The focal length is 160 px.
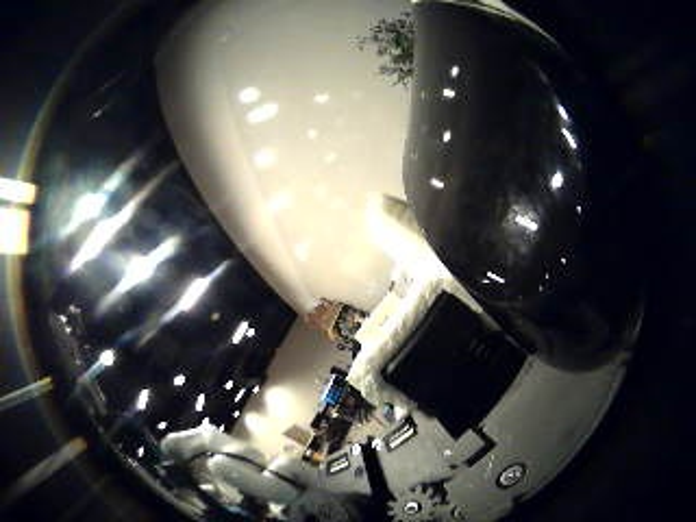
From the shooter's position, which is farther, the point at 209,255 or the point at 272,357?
the point at 272,357

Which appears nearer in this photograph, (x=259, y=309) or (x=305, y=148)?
(x=305, y=148)

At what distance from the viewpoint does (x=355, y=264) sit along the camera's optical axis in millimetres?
1474

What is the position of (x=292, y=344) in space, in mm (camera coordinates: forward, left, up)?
(5915, 2070, -3494)

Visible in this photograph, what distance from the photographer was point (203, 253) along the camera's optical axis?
2701mm

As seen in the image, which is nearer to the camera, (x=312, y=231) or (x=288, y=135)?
(x=288, y=135)

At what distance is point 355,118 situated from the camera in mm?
577

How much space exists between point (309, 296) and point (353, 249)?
1.96 m

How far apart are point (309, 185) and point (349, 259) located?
2.335ft

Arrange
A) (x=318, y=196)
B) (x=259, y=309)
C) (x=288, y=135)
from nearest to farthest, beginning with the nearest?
1. (x=288, y=135)
2. (x=318, y=196)
3. (x=259, y=309)

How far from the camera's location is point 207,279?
2.88 metres

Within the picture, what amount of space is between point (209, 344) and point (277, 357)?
3.23 metres

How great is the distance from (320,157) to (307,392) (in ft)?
21.34

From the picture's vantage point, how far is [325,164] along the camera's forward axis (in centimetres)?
84.5

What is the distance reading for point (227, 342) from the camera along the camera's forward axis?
3468mm

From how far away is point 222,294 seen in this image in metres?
3.29

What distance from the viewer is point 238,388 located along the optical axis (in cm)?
377.7

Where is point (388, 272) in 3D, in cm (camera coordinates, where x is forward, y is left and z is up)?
(138.5, -37.6, -13.6)

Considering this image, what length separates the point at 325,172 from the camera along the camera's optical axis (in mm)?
893

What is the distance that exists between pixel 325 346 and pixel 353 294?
4779 millimetres

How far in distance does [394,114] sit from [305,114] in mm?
439

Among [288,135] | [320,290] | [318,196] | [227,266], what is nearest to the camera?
[288,135]

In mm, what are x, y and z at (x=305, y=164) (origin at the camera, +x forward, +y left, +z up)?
(895, 234, 561)
